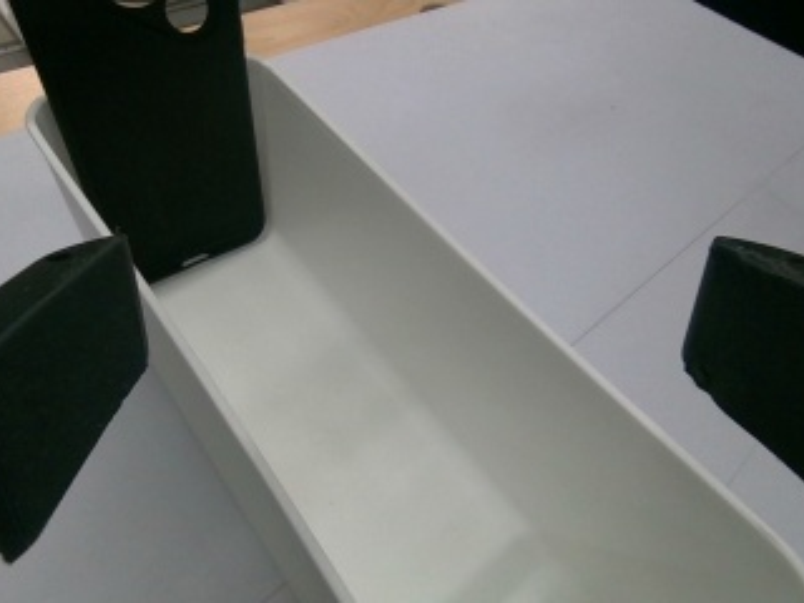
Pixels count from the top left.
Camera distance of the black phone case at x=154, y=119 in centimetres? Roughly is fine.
22cm.
